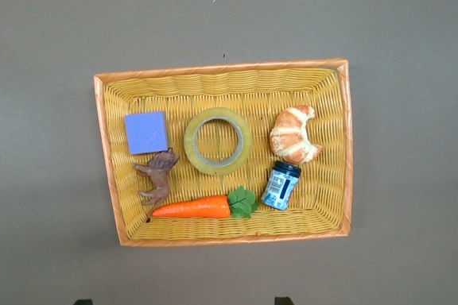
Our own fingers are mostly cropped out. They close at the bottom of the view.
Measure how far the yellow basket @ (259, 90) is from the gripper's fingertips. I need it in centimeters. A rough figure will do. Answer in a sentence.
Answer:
The yellow basket @ (259, 90) is located 44cm from the end effector's fingertips.
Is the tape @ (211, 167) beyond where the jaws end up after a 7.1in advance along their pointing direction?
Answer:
Yes
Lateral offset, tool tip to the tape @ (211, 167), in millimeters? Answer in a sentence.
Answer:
With respect to the gripper tips, the lateral displacement of the tape @ (211, 167) is 25mm right.
